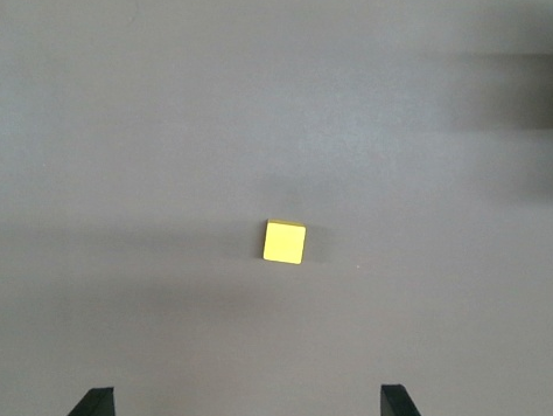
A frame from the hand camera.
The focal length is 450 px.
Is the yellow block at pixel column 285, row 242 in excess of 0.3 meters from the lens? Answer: yes
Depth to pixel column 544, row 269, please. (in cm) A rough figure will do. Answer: 63 centimeters
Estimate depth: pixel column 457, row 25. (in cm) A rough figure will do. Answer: 60 centimeters
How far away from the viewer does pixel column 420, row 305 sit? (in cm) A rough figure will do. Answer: 64 centimeters
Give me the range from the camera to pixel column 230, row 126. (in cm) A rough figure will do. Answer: 62 centimeters
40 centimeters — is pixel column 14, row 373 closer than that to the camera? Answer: no
